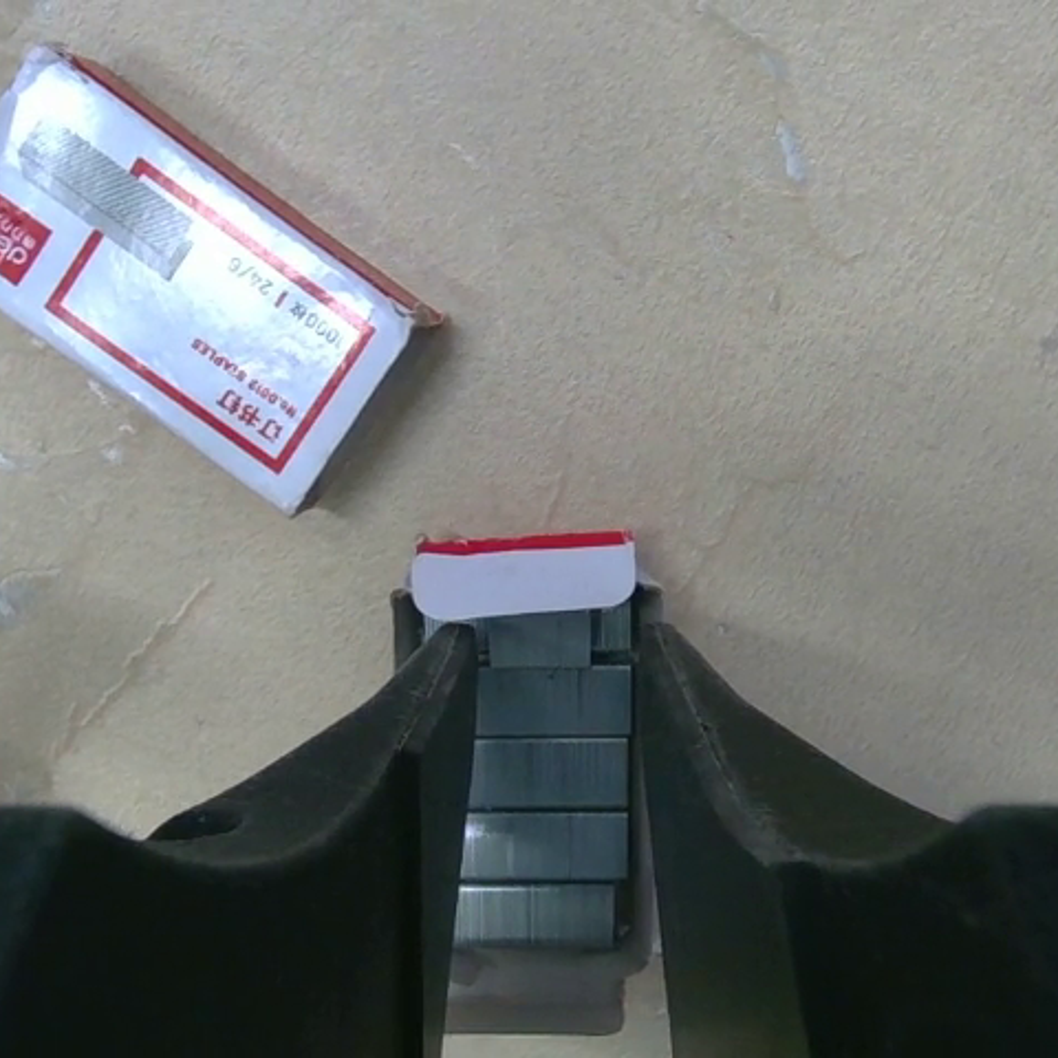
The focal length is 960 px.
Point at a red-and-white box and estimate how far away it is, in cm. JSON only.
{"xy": [104, 225], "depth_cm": 14.0}
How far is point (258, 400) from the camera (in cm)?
14.4
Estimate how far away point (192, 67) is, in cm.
15.2
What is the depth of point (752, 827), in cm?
7.1
